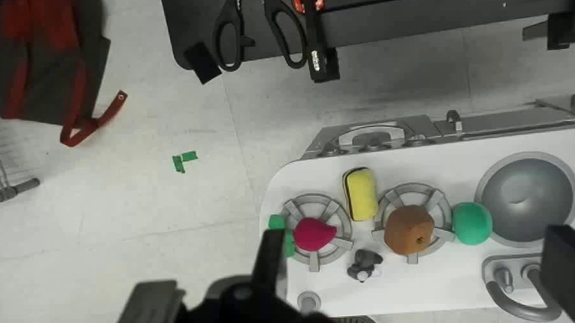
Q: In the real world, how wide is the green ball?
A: ~6.8 cm
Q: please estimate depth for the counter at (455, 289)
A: ~85.0 cm
